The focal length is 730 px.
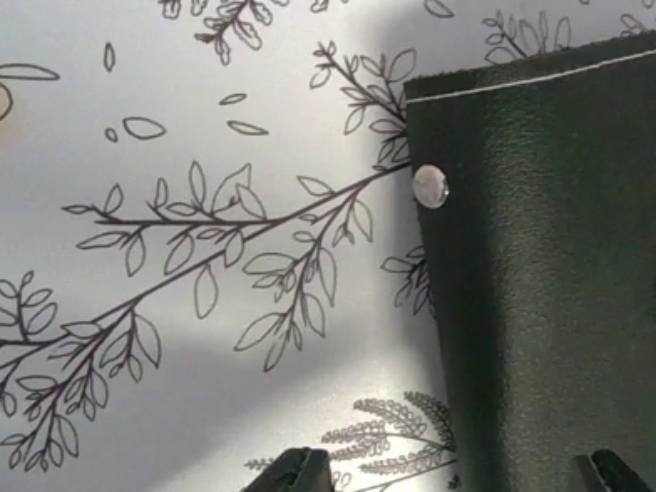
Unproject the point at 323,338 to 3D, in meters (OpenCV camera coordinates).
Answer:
(0.000, 0.014, 0.115)

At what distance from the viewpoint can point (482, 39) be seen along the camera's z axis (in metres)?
0.119

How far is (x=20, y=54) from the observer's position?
93 mm

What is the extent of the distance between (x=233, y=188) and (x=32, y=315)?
0.030 m

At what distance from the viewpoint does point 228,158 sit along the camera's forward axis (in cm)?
10.5

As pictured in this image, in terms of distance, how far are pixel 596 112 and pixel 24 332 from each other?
0.286 ft

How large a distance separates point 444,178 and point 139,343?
0.048 meters

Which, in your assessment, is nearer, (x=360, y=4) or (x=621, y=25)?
(x=360, y=4)

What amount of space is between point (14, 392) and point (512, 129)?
0.075 m

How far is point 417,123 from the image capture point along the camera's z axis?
0.344ft

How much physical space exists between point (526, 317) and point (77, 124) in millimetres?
68

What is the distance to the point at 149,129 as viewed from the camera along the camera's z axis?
0.329 feet

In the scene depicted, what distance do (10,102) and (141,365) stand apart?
38 mm

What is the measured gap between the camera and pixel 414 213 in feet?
0.389

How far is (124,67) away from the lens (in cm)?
9.8

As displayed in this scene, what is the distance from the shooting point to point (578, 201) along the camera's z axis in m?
0.110

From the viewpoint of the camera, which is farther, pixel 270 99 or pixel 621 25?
pixel 621 25

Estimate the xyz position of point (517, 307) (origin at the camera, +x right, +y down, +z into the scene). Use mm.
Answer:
(29, 9, 109)

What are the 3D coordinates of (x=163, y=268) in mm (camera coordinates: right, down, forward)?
(-22, 3, 104)

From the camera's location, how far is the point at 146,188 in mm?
101

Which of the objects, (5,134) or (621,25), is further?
(621,25)
